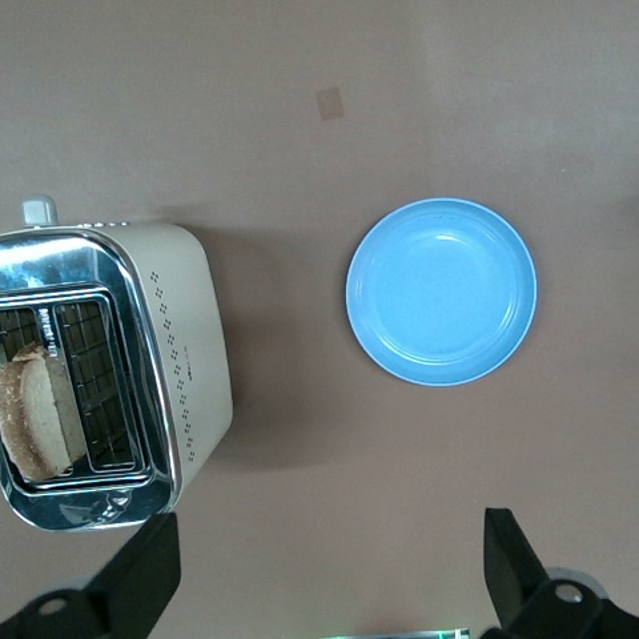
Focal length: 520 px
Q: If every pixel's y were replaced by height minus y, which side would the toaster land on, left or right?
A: Left.
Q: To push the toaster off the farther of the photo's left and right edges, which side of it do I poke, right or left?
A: Left.
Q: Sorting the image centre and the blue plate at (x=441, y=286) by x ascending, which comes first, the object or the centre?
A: The centre.
